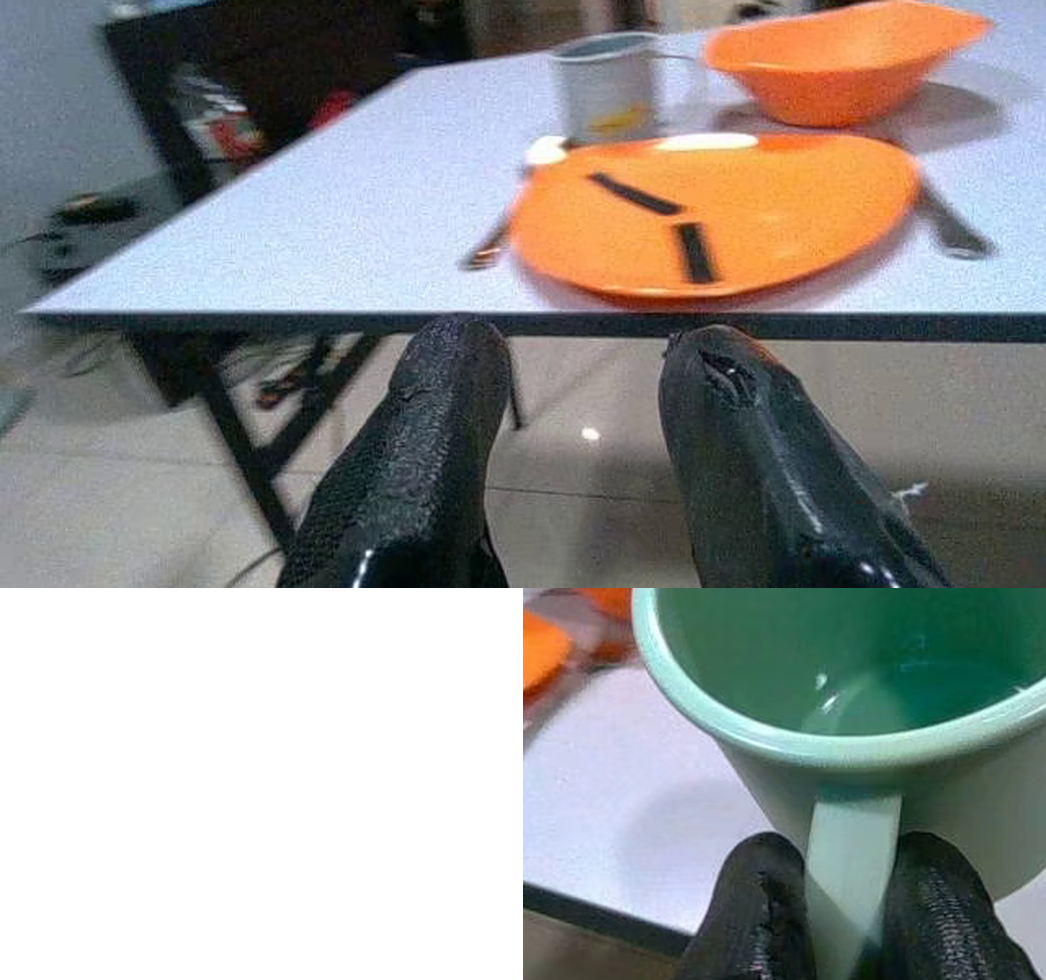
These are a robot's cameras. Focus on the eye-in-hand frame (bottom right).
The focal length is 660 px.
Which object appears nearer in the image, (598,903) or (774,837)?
(774,837)

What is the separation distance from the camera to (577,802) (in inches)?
11.88

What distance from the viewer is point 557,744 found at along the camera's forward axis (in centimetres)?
34.0

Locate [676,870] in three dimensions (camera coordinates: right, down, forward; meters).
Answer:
(-0.045, 0.036, 0.269)

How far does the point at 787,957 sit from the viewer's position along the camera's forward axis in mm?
64

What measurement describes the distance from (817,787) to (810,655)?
0.08 meters

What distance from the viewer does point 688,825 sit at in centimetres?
29.2

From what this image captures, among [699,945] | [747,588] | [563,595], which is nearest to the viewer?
[699,945]

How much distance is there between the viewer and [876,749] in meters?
0.08

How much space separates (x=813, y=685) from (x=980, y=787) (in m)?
0.09

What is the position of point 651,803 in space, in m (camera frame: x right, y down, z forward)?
(-0.061, 0.009, 0.303)

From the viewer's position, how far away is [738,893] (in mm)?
74

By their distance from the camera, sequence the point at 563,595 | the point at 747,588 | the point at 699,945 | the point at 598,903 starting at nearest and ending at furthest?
the point at 699,945 → the point at 747,588 → the point at 598,903 → the point at 563,595

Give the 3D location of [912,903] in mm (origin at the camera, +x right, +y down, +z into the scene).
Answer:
(14, 13, 71)

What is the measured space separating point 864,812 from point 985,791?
0.057 ft

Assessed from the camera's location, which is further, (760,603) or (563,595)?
(563,595)

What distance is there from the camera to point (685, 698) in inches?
3.70

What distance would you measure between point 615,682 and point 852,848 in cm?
33.7

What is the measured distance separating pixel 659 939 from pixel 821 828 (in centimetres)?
17.6

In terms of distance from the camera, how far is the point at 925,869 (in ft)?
0.25

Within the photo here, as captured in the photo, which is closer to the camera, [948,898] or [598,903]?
[948,898]

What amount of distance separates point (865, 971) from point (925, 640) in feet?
0.36

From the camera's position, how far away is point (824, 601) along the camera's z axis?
0.15 meters
